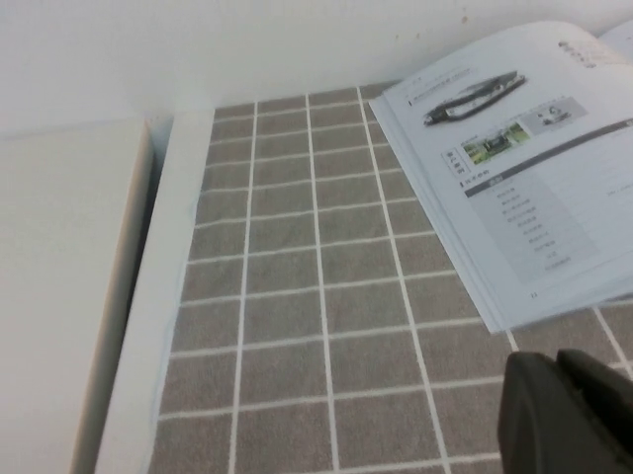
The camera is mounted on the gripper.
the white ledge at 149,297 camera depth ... 0.388 m
